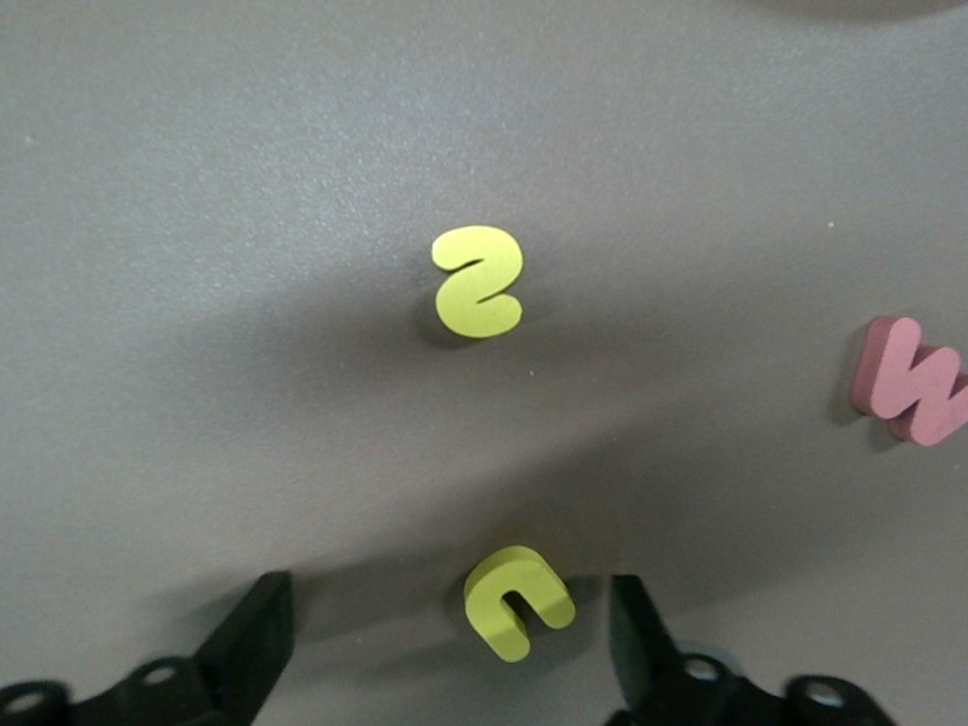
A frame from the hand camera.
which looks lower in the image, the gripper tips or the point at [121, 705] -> the point at [121, 705]
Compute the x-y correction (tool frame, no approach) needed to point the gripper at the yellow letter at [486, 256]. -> right: 1.0 cm and up: 9.0 cm
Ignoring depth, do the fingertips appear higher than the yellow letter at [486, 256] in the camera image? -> no
